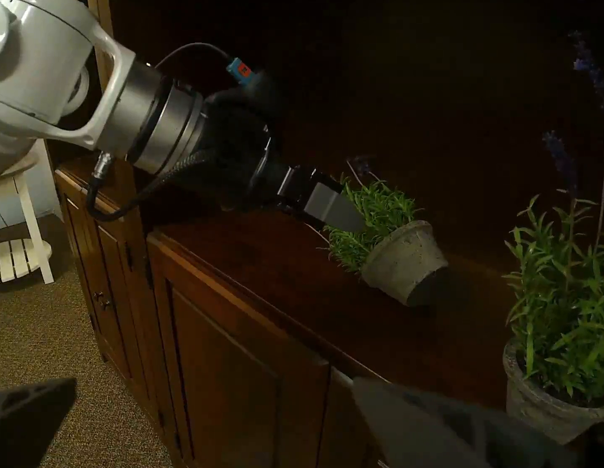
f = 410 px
Depth check: which is nearer the camera, pixel 467,101 or pixel 125,388?
A: pixel 467,101
B: pixel 125,388
A
Which has the larger distance to the camera, pixel 244,210 or pixel 72,438?
A: pixel 72,438
B: pixel 244,210
A
Which is closer to the camera if you compare pixel 71,227 and pixel 313,390?
A: pixel 71,227
B: pixel 313,390
B
Tell me the distance between the camera and pixel 61,458.
A: 998 millimeters
B: 2670 millimeters
C: 4367 millimeters
D: 1633 millimeters
A
